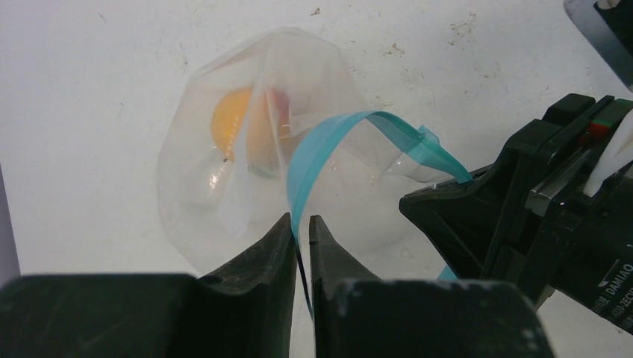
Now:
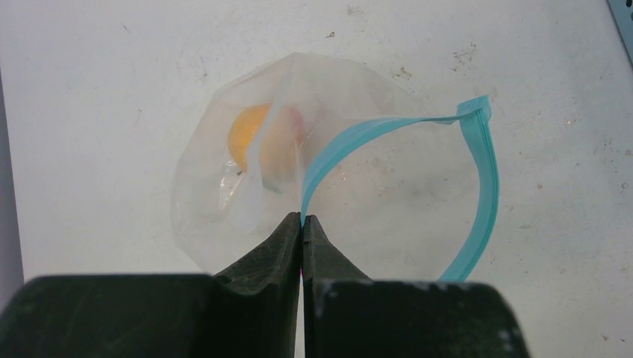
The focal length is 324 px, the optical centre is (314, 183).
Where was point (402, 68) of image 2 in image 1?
[394, 45]
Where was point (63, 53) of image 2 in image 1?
[41, 47]
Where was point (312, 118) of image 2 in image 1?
[298, 105]
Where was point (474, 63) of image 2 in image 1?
[473, 35]
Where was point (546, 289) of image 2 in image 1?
hidden
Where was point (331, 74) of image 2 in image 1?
[317, 55]
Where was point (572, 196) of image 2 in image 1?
hidden
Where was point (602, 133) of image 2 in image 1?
hidden
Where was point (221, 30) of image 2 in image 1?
[200, 13]
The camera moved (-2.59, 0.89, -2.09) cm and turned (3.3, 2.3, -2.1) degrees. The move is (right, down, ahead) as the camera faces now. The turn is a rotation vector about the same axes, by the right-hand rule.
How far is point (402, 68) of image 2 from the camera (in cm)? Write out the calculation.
In image 1: (394, 45)
Lens distortion: small
Without the rotation = (394, 45) rotated by (-3.3, -2.3, 2.1) degrees = (383, 70)
Shift in x = 383 − 402 = -19 px
Pixels from centre = 383 − 314 = 69 px
Depth = (focal length × move right − pixels from centre × move ahead) / shift = (324 × (-2.59) − 69 × (-2.09)) / (-19) = (-839.16 − (-144.21)) / (-19) = -694.95 / (-19) = 36.6 cm
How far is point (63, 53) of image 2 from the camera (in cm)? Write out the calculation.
In image 1: (41, 47)
Lens distortion: small
Without the rotation = (41, 47) rotated by (-3.3, -2.3, 2.1) degrees = (30, 54)
Shift in x = 30 − 63 = -33 px
Pixels from centre = 30 − 314 = -284 px
Depth = (focal length × move right − pixels from centre × move ahead) / shift = (324 × (-2.59) − (-284) × (-2.09)) / (-33) = (-839.16 − 593.56) / (-33) = -1432.72 / (-33) = 43.4 cm
